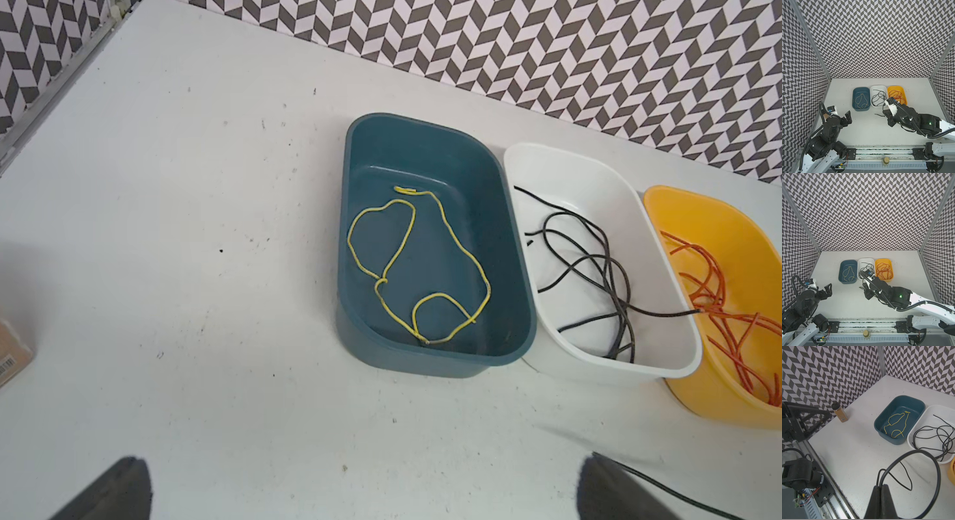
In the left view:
Measured only along the gripper's pointing direction, how far away from the fingertips is the blue tray @ (418, 365)?
A: 20.2 centimetres B: 9.2 centimetres C: 4.2 centimetres D: 44.3 centimetres
=> A
quick check: the blue tray @ (418, 365) left or right of the tool tip
A: left B: right
=> B
